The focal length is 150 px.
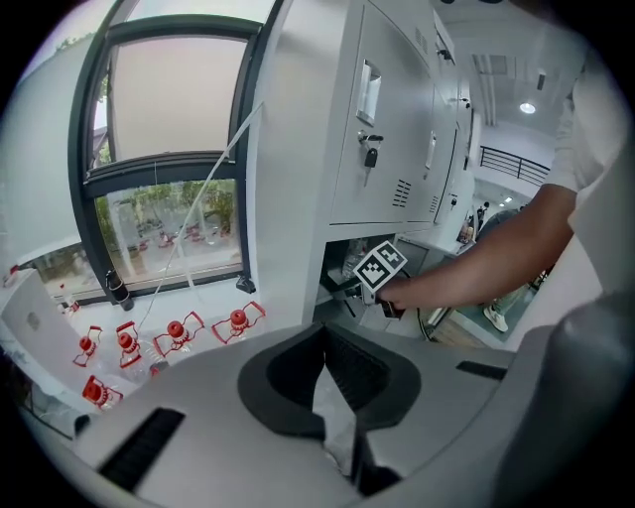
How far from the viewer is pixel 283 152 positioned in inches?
10.93

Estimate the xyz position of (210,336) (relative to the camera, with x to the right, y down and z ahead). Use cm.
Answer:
(-44.4, 35.0, 48.2)

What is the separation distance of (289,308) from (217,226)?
797 millimetres

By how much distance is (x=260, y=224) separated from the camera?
49.7 cm

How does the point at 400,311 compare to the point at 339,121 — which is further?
the point at 400,311

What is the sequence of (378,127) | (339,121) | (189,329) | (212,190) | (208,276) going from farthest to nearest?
1. (208,276)
2. (212,190)
3. (189,329)
4. (378,127)
5. (339,121)

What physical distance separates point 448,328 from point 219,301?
5.503 ft

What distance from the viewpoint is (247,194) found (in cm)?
70.8

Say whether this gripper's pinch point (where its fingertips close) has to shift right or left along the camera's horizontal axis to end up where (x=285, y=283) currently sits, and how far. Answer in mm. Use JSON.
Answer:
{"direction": "left", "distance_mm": 94}

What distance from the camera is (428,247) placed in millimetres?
357

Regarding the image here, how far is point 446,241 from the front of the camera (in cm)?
81.6

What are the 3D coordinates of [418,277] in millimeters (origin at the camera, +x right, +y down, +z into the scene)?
(198, 52, 268)

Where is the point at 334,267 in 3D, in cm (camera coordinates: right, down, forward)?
(5.8, 6.2, 57.5)

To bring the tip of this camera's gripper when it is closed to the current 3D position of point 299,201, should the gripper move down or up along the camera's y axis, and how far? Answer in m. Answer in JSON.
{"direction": "up", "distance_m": 0.138}

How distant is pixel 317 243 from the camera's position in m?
0.242

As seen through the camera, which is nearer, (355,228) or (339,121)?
(339,121)

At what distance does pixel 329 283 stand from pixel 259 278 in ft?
1.221

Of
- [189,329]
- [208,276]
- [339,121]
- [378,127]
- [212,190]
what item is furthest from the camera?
[208,276]

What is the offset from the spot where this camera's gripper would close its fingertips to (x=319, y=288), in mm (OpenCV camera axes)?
(-8, 59, 338)

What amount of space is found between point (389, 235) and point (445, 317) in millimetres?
332

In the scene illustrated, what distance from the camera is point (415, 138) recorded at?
0.266 m

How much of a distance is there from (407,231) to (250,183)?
682 millimetres

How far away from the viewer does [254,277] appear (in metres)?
0.870

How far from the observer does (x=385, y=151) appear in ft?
0.773

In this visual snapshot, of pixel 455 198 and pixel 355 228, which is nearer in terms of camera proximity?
pixel 355 228

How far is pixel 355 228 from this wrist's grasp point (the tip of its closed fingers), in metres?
0.204

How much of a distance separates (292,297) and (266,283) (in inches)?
9.76
